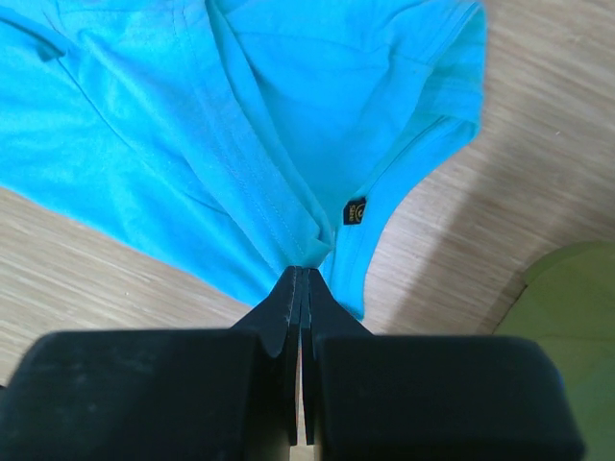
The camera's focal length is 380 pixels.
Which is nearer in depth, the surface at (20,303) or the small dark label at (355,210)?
The small dark label at (355,210)
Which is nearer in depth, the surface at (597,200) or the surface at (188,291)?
The surface at (597,200)
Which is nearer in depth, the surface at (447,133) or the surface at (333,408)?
The surface at (333,408)
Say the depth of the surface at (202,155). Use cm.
21.5 cm
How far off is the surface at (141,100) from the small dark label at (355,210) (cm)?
14.9 cm
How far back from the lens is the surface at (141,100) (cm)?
22.4 cm
